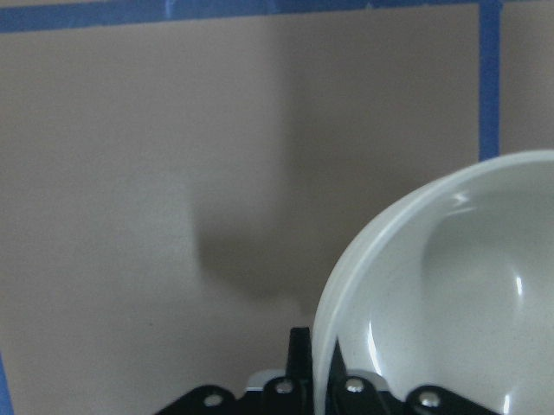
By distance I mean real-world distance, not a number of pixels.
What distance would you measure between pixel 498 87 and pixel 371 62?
61mm

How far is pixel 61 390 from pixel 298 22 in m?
0.20

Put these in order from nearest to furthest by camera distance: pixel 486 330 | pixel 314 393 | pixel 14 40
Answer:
pixel 314 393 < pixel 14 40 < pixel 486 330

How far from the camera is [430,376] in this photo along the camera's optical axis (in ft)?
0.61

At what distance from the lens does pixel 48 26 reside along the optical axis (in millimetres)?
166

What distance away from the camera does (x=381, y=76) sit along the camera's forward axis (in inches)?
7.07

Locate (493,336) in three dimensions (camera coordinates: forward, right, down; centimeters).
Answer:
(18.6, 10.0, 5.9)

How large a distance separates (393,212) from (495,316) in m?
0.08

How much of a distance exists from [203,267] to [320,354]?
0.248 ft

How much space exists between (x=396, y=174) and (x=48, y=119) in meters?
0.16

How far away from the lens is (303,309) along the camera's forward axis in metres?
0.19

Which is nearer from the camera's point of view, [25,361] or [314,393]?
[314,393]

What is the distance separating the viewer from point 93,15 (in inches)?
6.54

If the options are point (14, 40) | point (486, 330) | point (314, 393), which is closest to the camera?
point (314, 393)

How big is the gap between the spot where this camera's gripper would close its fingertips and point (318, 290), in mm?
38

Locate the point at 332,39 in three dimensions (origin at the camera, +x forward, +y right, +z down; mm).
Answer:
(175, 23, -74)

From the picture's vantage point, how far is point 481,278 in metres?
0.18

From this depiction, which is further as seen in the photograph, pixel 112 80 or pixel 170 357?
pixel 170 357

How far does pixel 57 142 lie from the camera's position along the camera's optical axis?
174 mm

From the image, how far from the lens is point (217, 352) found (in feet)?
0.64

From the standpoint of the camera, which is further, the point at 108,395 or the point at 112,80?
the point at 108,395

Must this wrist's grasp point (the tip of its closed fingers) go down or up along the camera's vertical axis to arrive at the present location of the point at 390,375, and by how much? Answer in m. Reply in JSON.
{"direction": "down", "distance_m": 0.020}

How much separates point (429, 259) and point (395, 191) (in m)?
0.04

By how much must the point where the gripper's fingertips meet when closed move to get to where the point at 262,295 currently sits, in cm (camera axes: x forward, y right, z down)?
(3.1, -2.0, -1.6)

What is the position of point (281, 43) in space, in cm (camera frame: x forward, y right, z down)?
(17.4, 0.1, -7.2)

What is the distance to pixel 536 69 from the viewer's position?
0.604 ft

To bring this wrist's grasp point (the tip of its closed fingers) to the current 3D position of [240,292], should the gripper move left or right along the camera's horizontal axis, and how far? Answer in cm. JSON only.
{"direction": "left", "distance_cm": 3.1}
